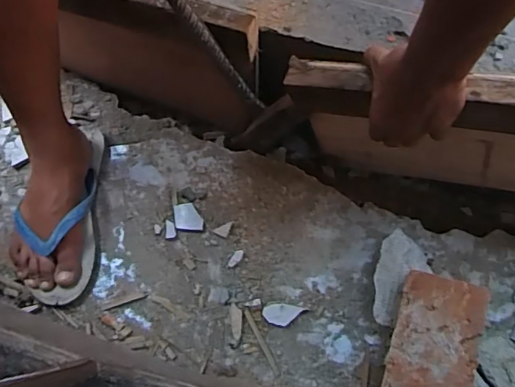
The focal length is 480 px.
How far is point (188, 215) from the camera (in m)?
0.67
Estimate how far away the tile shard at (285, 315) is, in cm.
62.0
